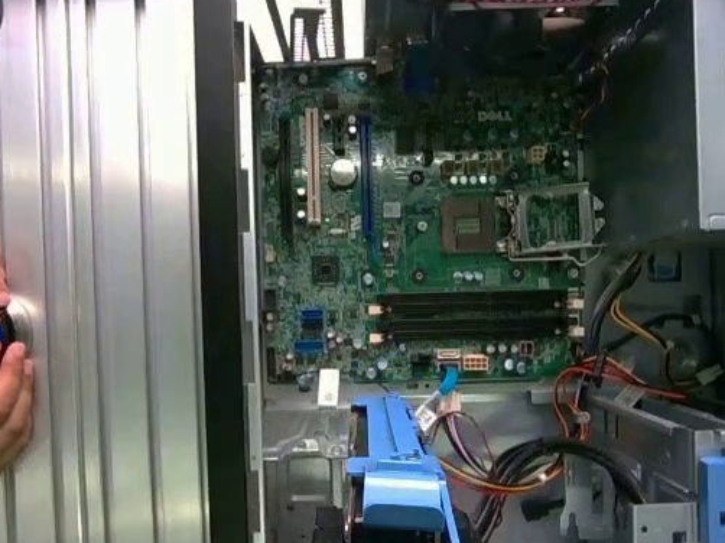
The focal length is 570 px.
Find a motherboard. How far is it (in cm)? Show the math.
Position in the image: (432, 224)
Edge pixels: (426, 82), (434, 378)
Apparent size = √((434 − 426)² + (378 − 82)²) = 296 px
True size ≈ 22.8 cm
Distance = focal length × true size ÷ apparent size = 570 × 22.8 ÷ 296 = 43.9 cm
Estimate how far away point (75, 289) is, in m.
0.460
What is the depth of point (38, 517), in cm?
46.0
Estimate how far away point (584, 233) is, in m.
0.418
